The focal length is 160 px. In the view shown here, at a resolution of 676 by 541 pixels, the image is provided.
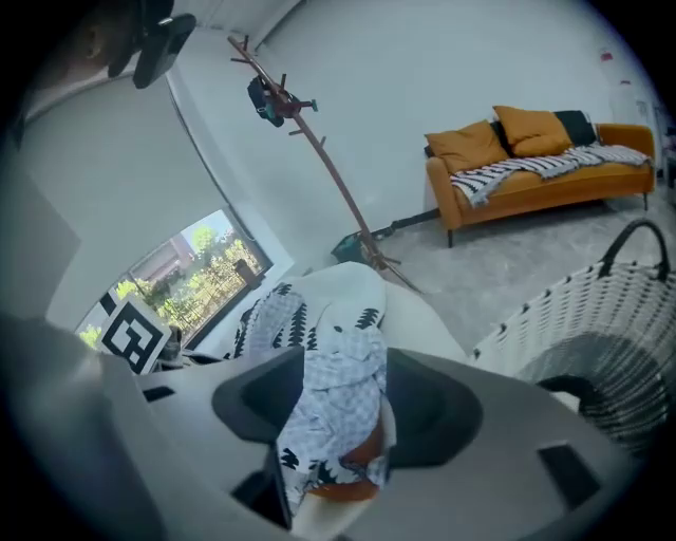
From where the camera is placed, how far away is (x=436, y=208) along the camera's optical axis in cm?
127.6

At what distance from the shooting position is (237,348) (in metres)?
0.44

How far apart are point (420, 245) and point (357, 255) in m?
0.49

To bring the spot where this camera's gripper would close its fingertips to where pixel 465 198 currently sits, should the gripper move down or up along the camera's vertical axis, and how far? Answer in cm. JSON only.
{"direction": "up", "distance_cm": 41.8}

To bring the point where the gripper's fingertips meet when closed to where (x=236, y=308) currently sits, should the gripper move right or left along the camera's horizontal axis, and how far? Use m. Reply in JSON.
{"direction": "left", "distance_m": 0.629}

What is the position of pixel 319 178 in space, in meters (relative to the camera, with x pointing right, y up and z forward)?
(-0.170, 0.806, 1.253)

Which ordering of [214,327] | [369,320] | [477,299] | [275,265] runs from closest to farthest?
[369,320] < [477,299] < [214,327] < [275,265]

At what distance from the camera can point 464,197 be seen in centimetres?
63.3

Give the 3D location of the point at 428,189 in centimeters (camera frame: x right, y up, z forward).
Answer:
(77.8, 72.2, 120.8)

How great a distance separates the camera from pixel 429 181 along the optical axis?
3.809ft

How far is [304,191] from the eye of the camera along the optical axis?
110.3 cm

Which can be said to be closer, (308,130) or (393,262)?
(308,130)

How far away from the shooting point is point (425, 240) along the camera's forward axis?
112.3cm

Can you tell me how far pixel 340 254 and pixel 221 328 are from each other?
2.738 ft

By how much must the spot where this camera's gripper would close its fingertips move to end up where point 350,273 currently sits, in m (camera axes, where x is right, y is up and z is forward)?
(0.045, 0.049, 0.459)

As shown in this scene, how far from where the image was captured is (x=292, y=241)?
96.2cm

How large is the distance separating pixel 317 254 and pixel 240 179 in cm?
67.1

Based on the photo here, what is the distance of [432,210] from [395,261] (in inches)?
27.86

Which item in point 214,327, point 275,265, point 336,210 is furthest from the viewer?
point 336,210

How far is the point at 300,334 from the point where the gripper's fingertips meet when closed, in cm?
32.8

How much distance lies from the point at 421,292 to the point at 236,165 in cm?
122.6

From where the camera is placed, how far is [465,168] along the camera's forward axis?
708 mm

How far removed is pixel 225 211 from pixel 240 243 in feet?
0.82

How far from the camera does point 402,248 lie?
3.948ft

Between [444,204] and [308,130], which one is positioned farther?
[444,204]

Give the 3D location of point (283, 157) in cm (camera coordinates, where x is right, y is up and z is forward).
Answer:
(-40.4, 82.7, 98.3)

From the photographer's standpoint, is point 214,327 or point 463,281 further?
point 214,327
